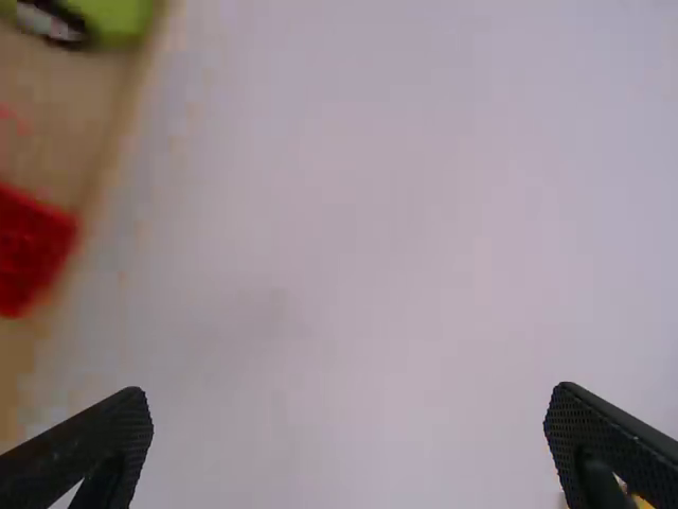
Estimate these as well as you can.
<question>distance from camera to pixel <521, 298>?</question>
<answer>It's roughly 23.3 cm from the lens.</answer>
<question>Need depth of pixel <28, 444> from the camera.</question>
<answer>Approximately 6.6 cm.</answer>
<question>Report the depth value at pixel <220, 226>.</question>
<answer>Pixel <220, 226> sits about 16.1 cm away.</answer>
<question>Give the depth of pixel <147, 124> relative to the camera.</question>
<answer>Pixel <147, 124> sits about 14.9 cm away.</answer>
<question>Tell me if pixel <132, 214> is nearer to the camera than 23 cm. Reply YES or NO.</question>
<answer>YES</answer>
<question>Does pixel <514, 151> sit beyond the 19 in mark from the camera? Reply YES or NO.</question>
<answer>NO</answer>
